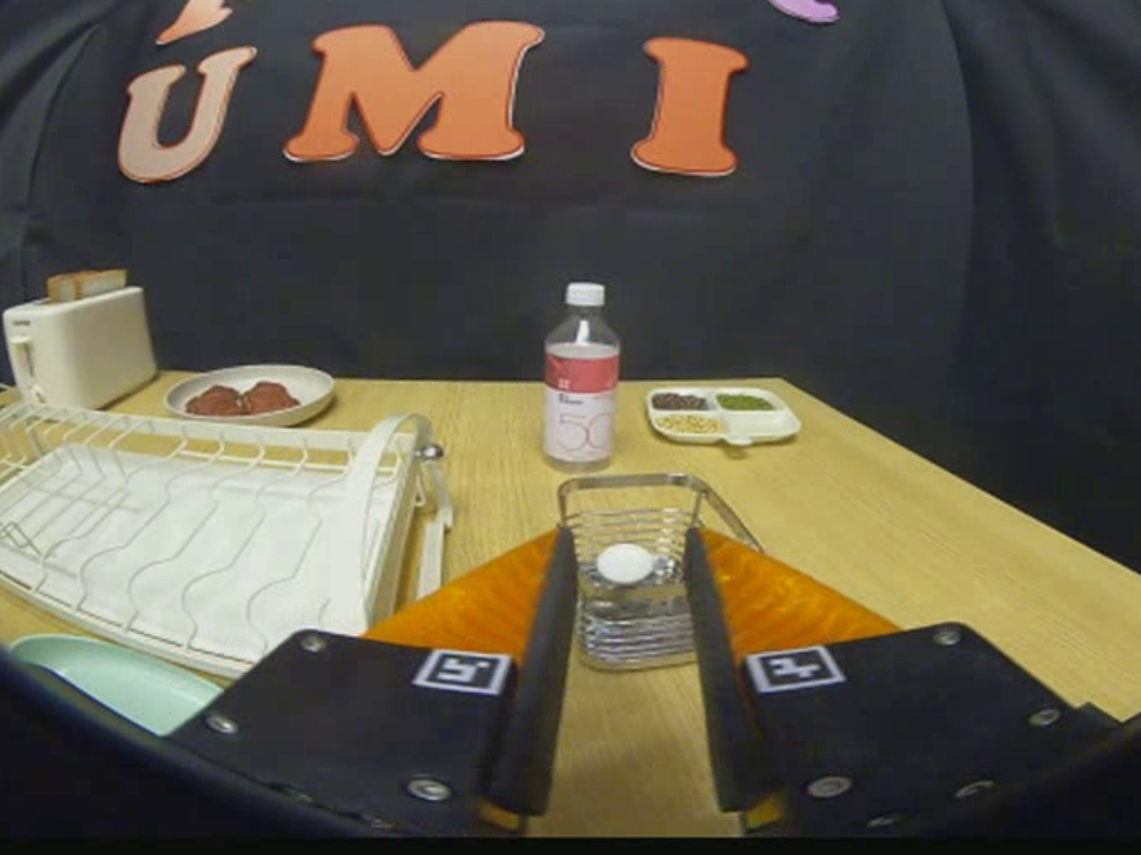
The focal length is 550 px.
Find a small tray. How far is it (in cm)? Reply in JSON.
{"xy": [743, 424], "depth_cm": 52.4}
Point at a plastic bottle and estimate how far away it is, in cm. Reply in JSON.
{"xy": [579, 340], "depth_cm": 41.9}
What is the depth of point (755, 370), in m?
0.770
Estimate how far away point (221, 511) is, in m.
0.302
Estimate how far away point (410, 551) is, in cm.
30.0
